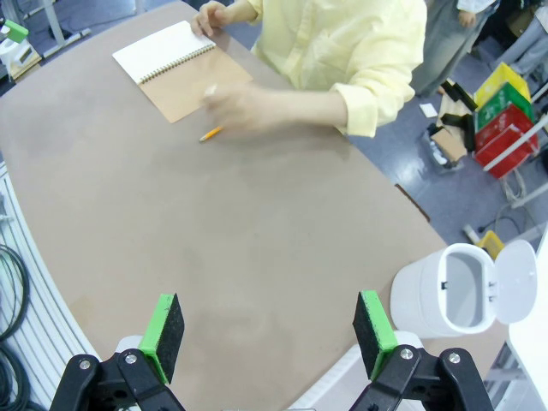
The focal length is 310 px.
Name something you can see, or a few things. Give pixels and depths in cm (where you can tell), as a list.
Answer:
- white round bin [449, 292]
- open spiral notebook [181, 69]: 60.7 cm

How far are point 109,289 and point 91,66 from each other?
0.517 meters

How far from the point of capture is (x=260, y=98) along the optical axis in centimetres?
47.0

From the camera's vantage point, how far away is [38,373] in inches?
17.61

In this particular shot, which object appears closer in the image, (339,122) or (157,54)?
(339,122)

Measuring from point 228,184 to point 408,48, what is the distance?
0.434m

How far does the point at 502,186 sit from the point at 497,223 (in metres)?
0.356

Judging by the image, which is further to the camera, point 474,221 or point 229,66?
point 474,221

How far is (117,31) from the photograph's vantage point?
639 millimetres

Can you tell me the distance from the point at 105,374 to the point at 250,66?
2.216 feet

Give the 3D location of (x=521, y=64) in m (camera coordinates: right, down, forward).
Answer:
(2.574, -1.551, 2.227)

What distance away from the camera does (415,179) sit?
1.743 metres

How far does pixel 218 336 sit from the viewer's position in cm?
43.0

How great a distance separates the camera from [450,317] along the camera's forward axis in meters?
0.467

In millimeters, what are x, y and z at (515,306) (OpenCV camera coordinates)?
(328, 127, 322)

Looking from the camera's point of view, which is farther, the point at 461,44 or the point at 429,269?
the point at 461,44

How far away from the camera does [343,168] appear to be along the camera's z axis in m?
0.578

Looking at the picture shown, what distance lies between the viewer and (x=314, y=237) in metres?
0.515
